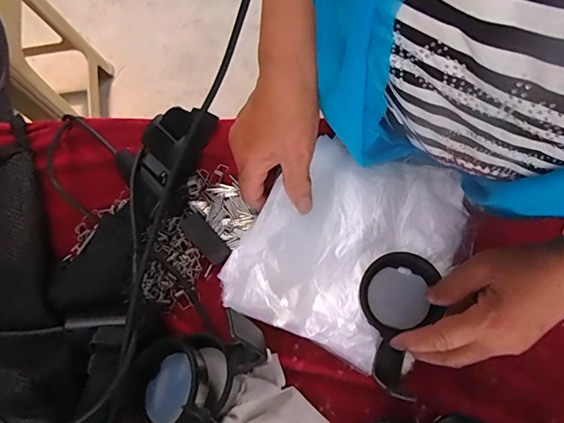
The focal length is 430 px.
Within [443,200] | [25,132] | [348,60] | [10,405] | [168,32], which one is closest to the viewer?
[348,60]

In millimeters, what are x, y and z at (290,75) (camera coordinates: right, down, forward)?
(6, -99, 314)

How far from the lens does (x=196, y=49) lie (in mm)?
1299

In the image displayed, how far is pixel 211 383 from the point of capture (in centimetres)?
33.6

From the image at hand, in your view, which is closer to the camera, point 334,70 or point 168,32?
point 334,70

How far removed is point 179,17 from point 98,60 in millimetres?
293

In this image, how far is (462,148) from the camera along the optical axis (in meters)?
0.285

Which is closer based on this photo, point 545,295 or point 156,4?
point 545,295

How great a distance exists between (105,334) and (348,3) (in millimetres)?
293

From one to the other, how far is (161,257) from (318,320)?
0.503 feet

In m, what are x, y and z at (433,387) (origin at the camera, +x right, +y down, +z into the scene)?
(0.132, 0.152, 0.366)

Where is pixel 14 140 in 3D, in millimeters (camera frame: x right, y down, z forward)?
(-267, -71, 441)

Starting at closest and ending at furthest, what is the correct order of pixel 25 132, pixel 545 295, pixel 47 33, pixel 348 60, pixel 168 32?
pixel 348 60, pixel 545 295, pixel 25 132, pixel 47 33, pixel 168 32

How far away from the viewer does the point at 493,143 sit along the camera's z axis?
259 millimetres

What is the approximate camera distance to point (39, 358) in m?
0.356

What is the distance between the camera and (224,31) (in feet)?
4.285

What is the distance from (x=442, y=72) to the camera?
221 mm

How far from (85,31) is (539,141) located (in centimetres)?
138.2

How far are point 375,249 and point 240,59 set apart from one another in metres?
1.042

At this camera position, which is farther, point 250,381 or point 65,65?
point 65,65

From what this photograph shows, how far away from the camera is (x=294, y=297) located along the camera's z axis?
37.9 cm

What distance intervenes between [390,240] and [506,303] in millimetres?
119

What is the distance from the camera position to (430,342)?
0.306 m
